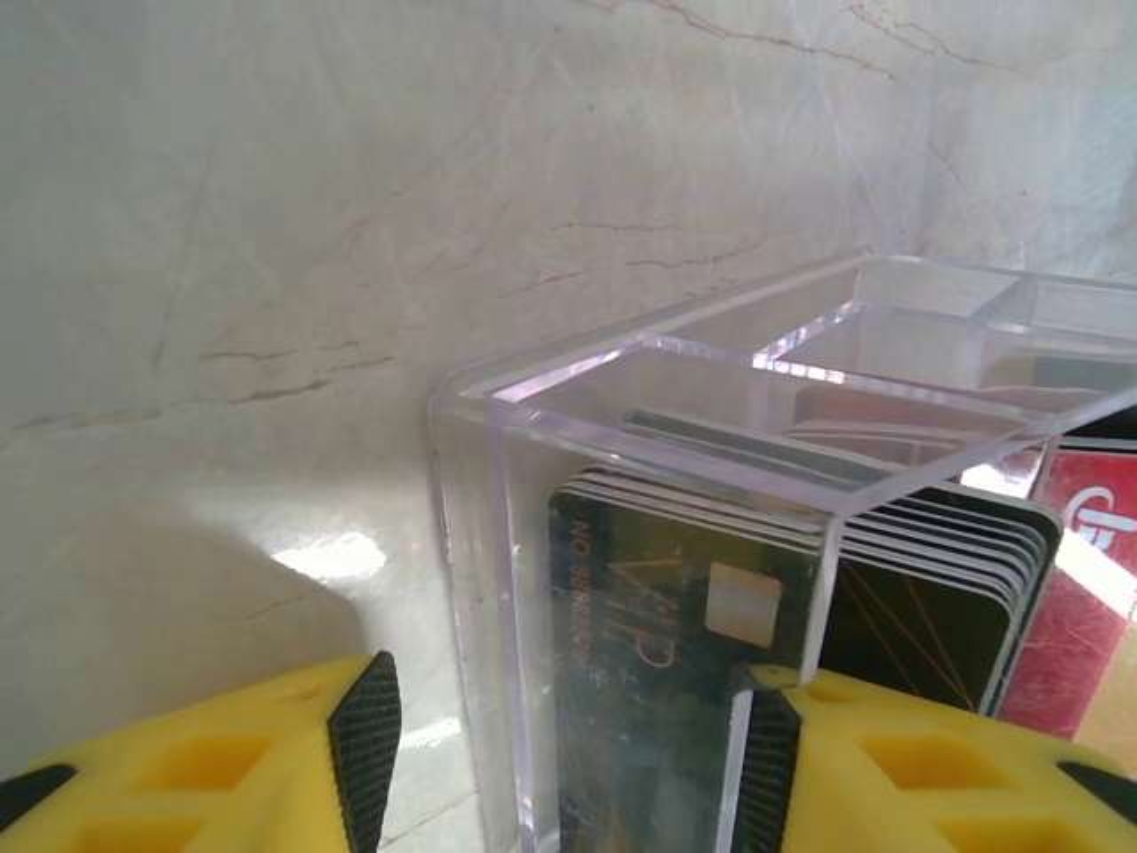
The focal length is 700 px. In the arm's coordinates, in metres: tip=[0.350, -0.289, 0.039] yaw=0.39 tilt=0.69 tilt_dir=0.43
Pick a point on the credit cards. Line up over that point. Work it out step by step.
Credit cards: at (658, 660)
Going straight down, the gripper lands at: (481, 618)
Gap right in the image ≈ 0.010 m
Gap up in the image ≈ 0.006 m, ignoring height (the point only appears below the landing spot because of the viewpoint)
Image right, in the arm's axes = (cos(yaw), sin(yaw)) = (cos(0.39), sin(0.39)) = (0.925, 0.380)
Image up, in the arm's axes = (-sin(yaw), cos(yaw)) = (-0.380, 0.925)
Move = gap right × image right + gap up × image up = 0.010 × (0.925, 0.380) + 0.006 × (-0.380, 0.925) = (0.007, 0.009) m
Target = tip + move = (0.350, -0.289) + (0.007, 0.009) = (0.357, -0.280) m
Distance to move = √(0.007² + 0.009²) = 0.011 m
Lined up already (within 0.02 m)? 0.011 < 0.02, so yes
